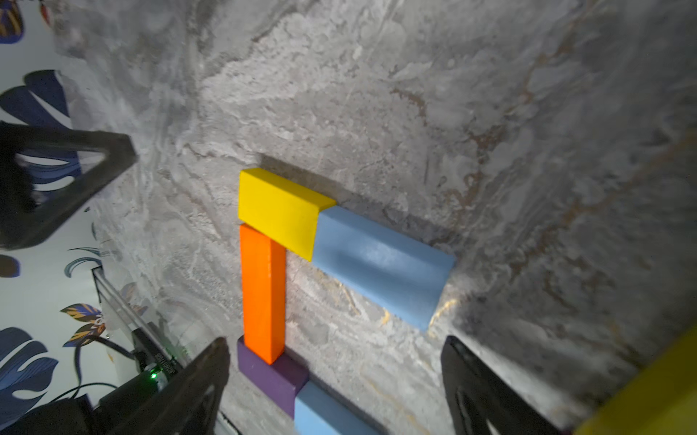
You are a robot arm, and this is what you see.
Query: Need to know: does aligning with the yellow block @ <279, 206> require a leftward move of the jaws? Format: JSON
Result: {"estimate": true}
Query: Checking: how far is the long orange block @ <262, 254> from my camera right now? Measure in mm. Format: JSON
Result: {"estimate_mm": 148}
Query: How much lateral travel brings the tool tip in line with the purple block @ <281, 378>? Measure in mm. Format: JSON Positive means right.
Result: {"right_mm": -38}
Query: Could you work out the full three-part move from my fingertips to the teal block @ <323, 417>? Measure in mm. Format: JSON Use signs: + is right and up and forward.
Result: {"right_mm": -9, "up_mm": -83, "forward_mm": 19}
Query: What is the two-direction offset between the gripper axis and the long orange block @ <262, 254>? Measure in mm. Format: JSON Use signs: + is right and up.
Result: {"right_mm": -47, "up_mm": 0}
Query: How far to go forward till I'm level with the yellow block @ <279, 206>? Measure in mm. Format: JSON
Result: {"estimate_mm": 55}
